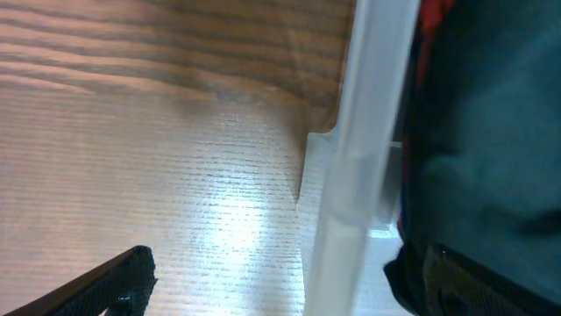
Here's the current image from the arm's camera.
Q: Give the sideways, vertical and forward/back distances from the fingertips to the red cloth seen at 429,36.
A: Approximately 0.07 m to the right, 0.07 m up and 0.07 m forward.
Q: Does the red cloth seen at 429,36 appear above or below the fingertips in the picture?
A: In the picture, the red cloth seen at 429,36 is above the fingertips.
